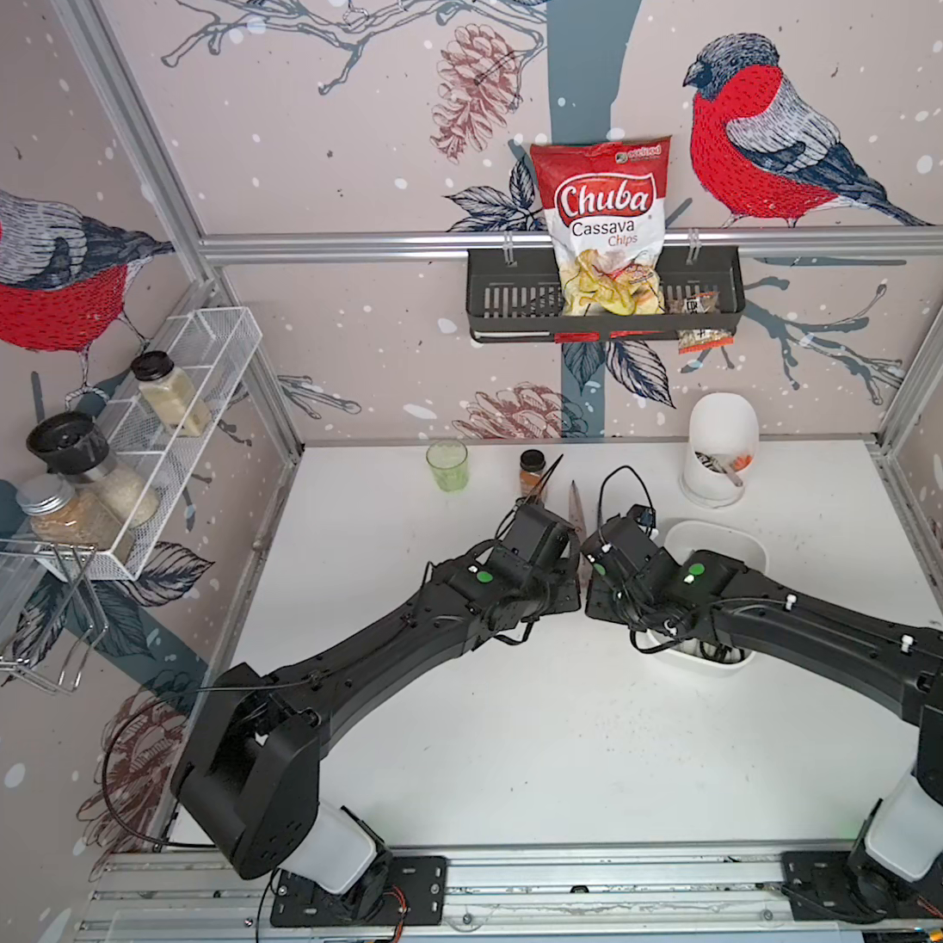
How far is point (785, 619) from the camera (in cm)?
53.6
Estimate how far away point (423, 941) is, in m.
0.722
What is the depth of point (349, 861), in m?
0.610
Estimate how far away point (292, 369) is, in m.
1.150
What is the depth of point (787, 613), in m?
0.538
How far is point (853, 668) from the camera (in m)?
0.492
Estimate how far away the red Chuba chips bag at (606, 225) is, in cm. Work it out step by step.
Opposite edges: (549, 225), (664, 225)
Physical size ≈ 15.6 cm
Apparent size = 664 − 549 = 115 px
Focal length ≈ 630 px
Distance = focal length × physical size / apparent size = 630 × 15.6 / 115 = 85.5 cm
